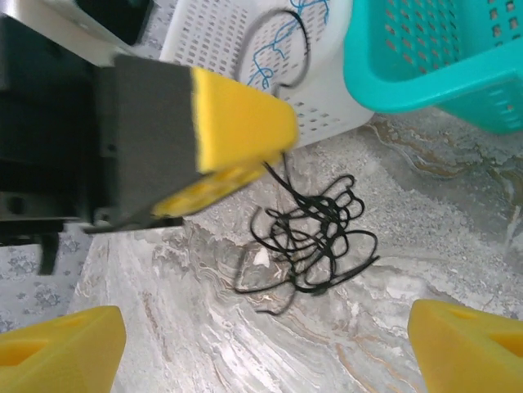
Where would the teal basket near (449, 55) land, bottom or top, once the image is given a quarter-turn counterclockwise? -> top
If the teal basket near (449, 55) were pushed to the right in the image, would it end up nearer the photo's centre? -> no
